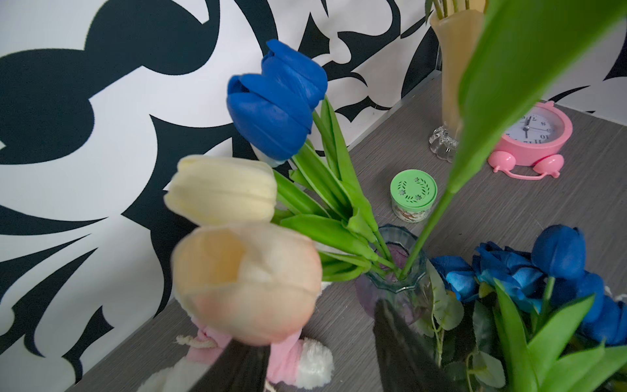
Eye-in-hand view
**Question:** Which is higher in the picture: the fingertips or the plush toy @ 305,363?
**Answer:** the fingertips

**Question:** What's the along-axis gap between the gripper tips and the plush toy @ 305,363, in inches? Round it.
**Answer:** 3 inches

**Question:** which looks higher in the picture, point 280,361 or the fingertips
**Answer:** the fingertips

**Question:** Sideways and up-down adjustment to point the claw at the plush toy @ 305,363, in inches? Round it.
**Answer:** left: 1 inch, then down: 8 inches

